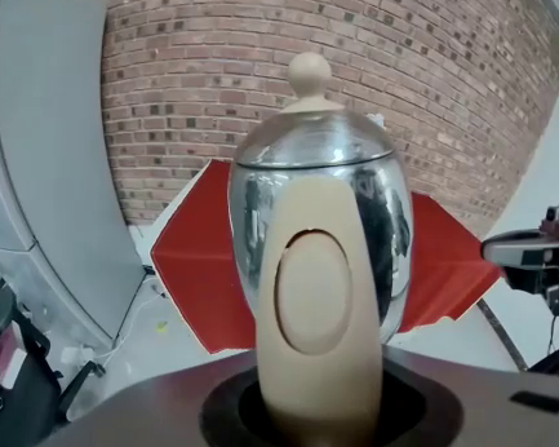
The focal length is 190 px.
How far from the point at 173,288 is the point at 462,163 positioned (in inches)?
58.43

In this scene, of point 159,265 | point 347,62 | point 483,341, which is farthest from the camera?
point 483,341

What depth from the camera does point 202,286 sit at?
0.45m

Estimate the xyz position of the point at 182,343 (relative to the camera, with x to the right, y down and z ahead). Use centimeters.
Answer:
(-52.1, 58.9, 87.8)

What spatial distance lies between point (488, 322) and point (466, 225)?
89.0 centimetres

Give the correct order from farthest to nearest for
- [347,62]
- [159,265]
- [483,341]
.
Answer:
[483,341], [347,62], [159,265]

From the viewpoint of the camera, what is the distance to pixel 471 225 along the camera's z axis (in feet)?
3.51

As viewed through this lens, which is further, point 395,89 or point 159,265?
point 395,89

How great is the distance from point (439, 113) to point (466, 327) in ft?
4.92

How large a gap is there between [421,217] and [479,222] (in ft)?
3.46

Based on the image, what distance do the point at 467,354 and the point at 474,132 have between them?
4.752ft

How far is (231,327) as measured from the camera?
0.56 m

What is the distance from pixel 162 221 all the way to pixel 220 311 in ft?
0.92

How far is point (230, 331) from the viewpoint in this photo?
0.57 m

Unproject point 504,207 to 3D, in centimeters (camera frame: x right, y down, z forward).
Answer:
(180.6, -19.2, 95.3)

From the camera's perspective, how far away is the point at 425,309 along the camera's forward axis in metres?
0.58

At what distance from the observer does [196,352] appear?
2.779 feet

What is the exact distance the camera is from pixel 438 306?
583 millimetres

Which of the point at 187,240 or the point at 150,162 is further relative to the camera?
the point at 150,162

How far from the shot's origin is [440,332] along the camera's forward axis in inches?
35.63

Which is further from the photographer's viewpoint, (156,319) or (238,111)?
(156,319)

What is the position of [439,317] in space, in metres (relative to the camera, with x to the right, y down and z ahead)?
(0.723, 0.431, 0.641)

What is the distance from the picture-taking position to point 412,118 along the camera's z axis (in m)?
0.75
